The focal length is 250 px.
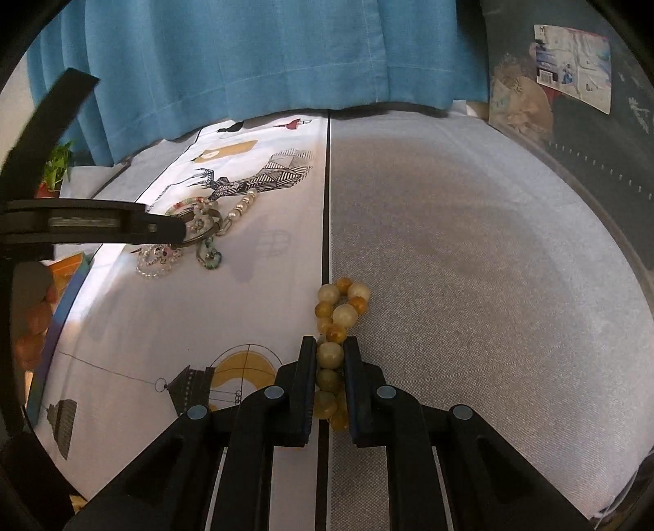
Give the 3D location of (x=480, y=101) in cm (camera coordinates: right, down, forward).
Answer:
(35.5, -40.7, 39.6)

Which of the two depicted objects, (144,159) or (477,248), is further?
(144,159)

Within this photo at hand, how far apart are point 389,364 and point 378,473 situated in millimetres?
57

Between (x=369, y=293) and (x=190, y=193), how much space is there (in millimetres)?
273

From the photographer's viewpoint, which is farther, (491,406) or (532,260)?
(532,260)

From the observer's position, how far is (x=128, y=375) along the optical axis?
4.92 inches

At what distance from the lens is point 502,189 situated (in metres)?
0.217

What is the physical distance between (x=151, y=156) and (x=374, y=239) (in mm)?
655

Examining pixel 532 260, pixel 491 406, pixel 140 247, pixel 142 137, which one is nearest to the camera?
pixel 491 406

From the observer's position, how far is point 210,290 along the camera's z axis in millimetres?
168

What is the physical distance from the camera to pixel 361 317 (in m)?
0.143

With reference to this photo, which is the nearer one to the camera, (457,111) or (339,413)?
(339,413)

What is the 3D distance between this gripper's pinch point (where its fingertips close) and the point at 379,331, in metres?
0.029

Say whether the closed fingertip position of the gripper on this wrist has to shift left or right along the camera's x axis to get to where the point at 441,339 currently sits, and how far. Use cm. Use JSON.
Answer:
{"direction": "right", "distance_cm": 6.2}

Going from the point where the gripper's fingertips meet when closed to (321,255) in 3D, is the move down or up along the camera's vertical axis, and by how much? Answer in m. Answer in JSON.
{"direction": "up", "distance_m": 0.052}

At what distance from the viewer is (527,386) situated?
9.7cm

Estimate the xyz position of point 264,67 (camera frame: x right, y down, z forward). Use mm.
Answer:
(-123, -406, 351)

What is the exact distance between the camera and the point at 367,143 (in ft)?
1.042

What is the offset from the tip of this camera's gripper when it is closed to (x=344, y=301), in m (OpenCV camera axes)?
(0.009, -0.022, 0.019)

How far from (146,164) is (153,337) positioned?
540mm

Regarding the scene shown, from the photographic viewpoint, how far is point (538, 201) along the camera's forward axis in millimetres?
199

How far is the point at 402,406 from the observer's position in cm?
6.9

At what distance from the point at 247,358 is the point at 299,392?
0.064 metres

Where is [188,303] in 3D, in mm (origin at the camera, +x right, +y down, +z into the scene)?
(-101, 20, 162)

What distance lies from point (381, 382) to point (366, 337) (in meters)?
0.049

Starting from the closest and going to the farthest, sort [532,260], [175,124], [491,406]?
[491,406], [532,260], [175,124]

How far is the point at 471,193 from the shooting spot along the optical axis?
0.215m
